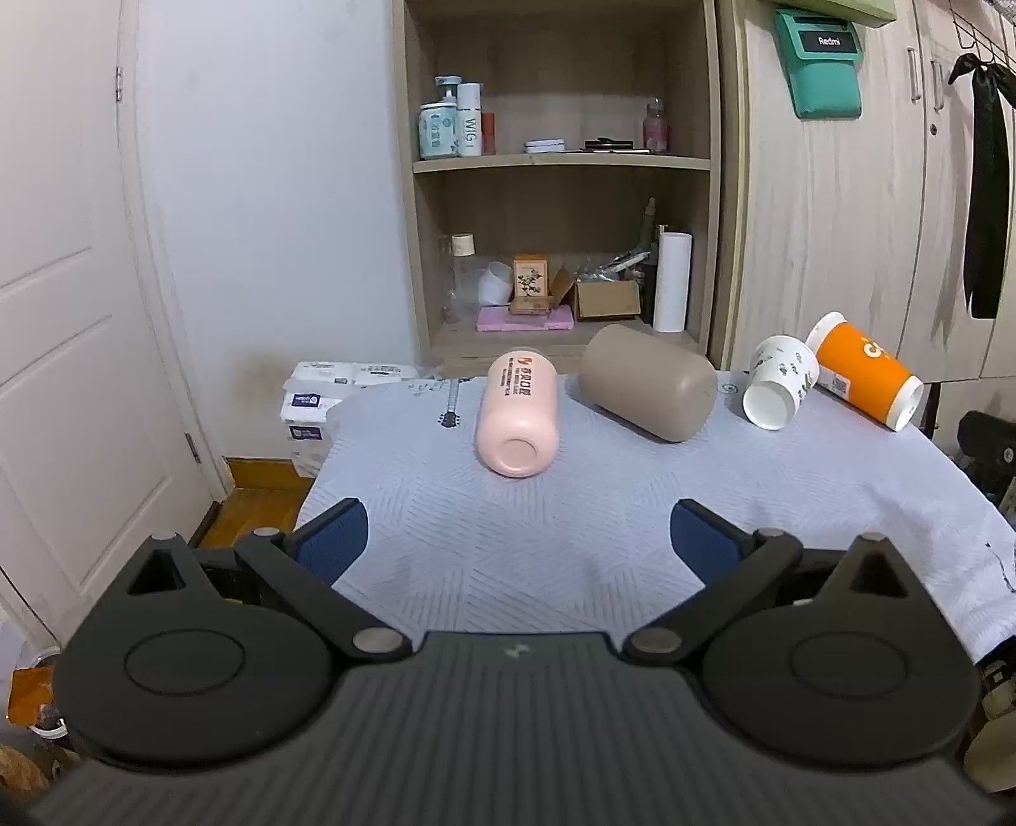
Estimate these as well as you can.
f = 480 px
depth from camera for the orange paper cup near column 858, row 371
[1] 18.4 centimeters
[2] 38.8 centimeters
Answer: 2
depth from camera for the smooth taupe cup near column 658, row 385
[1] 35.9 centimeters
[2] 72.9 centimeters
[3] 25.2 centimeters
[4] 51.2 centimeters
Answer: 1
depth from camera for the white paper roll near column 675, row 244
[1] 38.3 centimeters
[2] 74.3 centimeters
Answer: 2
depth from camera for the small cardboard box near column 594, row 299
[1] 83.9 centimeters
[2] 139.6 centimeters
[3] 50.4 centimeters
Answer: 1
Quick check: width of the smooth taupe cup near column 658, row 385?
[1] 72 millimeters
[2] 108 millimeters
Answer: 1
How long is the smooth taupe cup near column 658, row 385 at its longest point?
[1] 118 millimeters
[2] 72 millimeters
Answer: 1
